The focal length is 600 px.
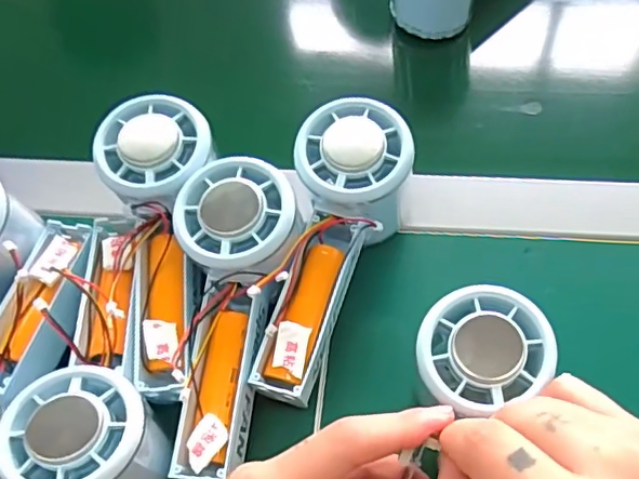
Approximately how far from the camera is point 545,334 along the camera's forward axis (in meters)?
0.241

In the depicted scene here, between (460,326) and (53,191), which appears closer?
(460,326)

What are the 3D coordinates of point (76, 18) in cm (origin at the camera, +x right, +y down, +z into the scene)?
(-39.5, -35.2, 111.9)

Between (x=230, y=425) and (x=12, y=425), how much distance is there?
0.284 ft

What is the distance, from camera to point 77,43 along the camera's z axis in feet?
3.733

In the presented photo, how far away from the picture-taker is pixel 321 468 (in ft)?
0.690

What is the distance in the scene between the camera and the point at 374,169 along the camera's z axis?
0.299 metres

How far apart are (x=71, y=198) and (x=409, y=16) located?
0.264 meters

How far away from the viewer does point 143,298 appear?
12.09 inches

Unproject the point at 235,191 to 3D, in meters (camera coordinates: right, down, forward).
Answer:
(-0.038, -0.020, 0.293)

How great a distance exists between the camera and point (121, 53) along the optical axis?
3.832ft

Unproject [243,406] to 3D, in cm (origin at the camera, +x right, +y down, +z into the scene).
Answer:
(-3.5, 7.9, 27.7)

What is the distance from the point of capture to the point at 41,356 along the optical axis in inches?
11.63

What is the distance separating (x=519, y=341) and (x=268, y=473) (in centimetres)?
11.3

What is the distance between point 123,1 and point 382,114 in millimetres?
947

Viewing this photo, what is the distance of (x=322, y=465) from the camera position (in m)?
0.211

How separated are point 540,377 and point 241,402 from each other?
0.134 metres

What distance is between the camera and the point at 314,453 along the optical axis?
212 millimetres

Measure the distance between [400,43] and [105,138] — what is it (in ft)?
0.753
